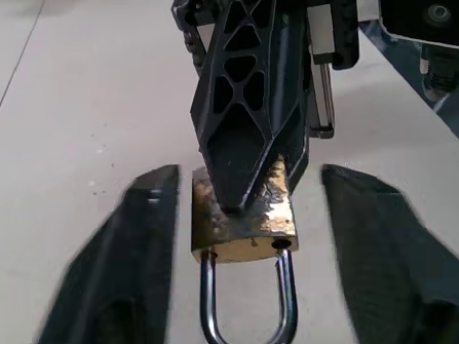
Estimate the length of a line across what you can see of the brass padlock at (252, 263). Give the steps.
Actual size ~ 2.1 cm
Edge pixels: (201, 270), (291, 259)
Size in pixels = sqrt((291 - 201)**2 + (270 - 259)**2) = 91 px
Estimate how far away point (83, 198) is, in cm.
29.1
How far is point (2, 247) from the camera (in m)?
0.27
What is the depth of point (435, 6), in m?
0.13
